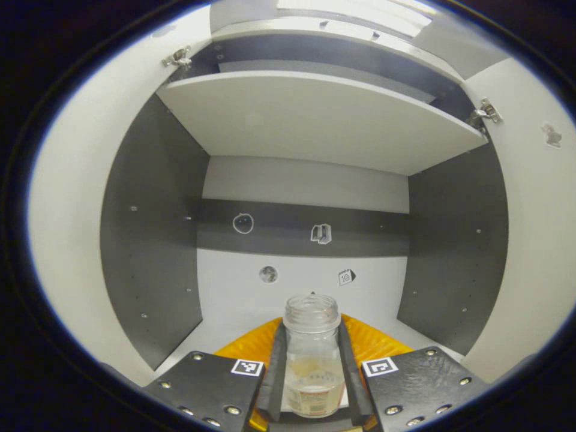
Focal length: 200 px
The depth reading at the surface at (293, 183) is 17 inches.
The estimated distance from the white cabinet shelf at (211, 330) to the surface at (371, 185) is 22 inches.
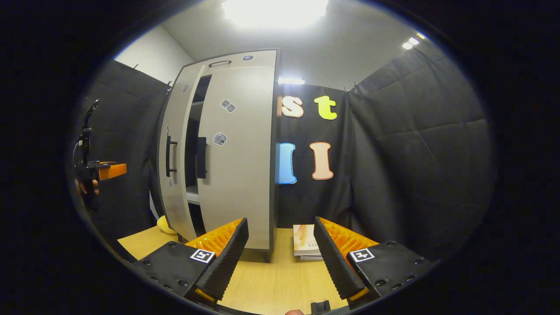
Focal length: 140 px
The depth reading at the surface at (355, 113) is 40 inches.
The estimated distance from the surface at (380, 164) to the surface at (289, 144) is 25 inches.
